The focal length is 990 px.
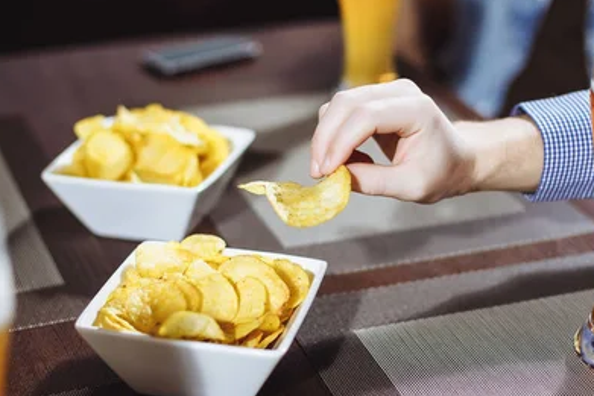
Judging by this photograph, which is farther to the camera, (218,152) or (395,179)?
(218,152)

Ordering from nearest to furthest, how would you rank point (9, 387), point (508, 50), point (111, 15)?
point (9, 387) → point (508, 50) → point (111, 15)

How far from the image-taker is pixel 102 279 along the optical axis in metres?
1.07

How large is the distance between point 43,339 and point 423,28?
1.27 meters

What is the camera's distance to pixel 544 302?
103 cm

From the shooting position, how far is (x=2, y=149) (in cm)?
139

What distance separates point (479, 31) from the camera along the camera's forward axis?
7.59ft

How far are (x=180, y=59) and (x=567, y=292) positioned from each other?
855 mm

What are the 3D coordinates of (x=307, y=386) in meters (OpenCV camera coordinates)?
(0.01, 0.17, 0.89)

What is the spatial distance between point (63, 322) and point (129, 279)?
0.13 meters

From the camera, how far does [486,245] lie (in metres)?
1.16

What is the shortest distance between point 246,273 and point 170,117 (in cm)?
38

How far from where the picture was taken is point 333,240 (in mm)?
1168

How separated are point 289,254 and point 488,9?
1.38 metres

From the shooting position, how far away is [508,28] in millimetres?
2338

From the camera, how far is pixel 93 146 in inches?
44.9

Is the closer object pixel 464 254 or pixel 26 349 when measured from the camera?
pixel 26 349

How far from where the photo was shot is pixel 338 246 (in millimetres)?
1153

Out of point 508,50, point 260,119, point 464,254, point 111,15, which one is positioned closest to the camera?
point 464,254

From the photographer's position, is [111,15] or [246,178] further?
[111,15]

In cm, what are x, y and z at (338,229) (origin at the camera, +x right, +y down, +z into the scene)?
(5, 4, 119)

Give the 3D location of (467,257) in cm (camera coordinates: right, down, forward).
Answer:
(19, 7, 113)

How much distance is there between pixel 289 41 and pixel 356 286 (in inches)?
32.7
